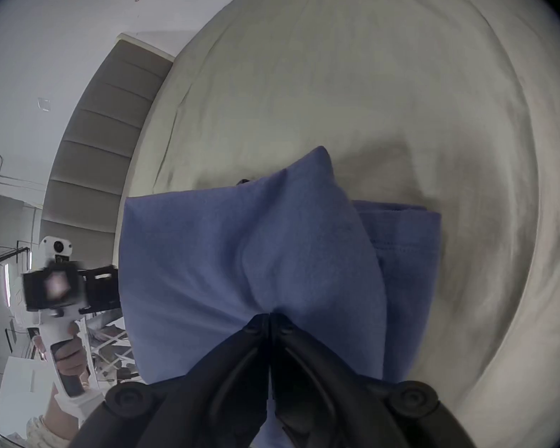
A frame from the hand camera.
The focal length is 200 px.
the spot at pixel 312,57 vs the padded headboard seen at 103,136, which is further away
padded headboard seen at 103,136

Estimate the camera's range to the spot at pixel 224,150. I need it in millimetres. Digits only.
195

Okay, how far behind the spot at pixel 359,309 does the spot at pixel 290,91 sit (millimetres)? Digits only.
69

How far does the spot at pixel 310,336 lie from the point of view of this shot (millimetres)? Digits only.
76

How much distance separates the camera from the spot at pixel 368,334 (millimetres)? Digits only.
81

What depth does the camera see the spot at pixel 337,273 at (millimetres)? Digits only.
90

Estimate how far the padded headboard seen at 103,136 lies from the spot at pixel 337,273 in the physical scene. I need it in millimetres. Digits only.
968

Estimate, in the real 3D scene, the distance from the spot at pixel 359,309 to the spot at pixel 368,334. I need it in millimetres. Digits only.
14

